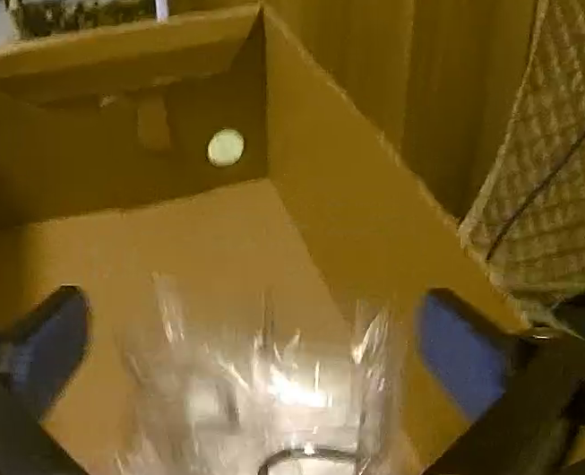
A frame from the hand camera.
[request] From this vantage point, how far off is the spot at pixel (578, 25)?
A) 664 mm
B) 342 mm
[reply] A
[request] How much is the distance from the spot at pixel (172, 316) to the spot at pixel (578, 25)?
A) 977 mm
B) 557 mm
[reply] B
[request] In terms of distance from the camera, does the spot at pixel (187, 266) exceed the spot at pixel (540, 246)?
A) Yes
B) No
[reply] B
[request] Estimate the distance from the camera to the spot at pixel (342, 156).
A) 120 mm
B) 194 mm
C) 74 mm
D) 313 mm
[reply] D
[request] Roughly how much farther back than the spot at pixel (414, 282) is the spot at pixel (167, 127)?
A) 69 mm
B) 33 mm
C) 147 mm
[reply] C
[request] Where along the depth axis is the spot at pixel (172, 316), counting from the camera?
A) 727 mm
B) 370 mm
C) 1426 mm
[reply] B
